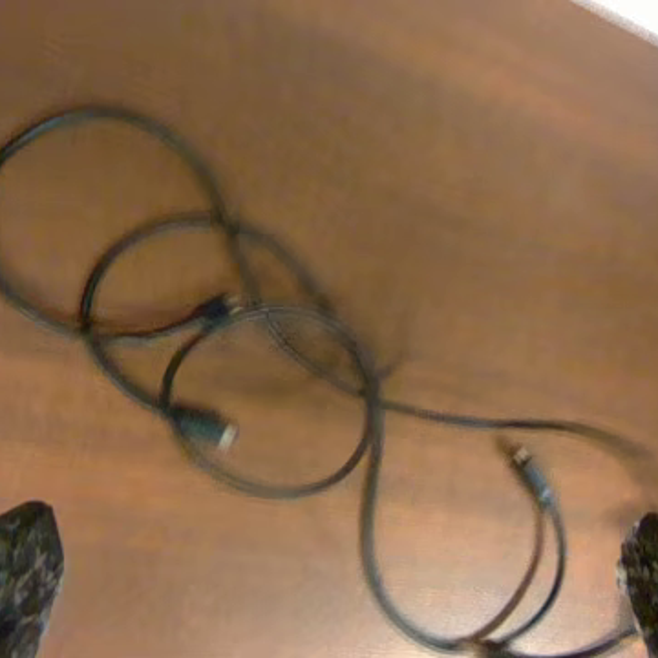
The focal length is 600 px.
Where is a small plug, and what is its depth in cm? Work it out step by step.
Pixel: (203, 426)
Edges: (172, 417), (237, 436)
Size in pixels = sqrt((237 - 172)^2 + (436 - 417)^2) = 68 px
Physical size ≈ 4.1 cm
Distance = focal length * physical size / size in pixels = 600 * 4.1 / 68 = 36.2 cm
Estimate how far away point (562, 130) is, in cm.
51.9
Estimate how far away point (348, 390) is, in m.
0.409
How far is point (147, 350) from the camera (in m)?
0.364
